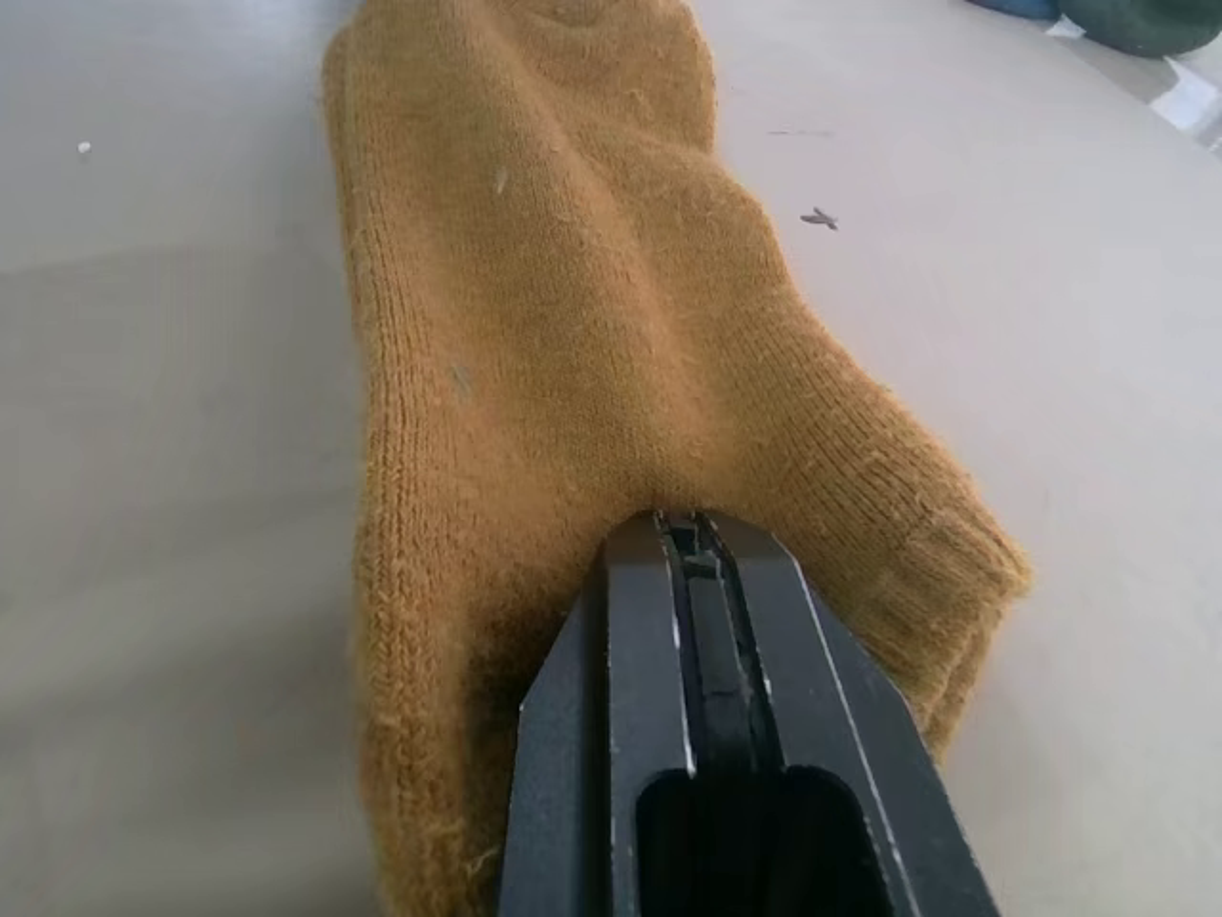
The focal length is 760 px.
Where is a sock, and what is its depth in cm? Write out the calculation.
Position in the image: (596, 348)
Edges: (367, 460), (922, 431)
Apparent size = sqrt((922 - 367)**2 + (460 - 431)**2) = 556 px
True size ~ 6.9 cm
Depth = focal length * true size / apparent size = 760 * 6.9 / 556 = 9.4 cm
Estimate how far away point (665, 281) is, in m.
0.117
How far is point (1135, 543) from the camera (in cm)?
12.9
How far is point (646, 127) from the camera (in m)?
0.147
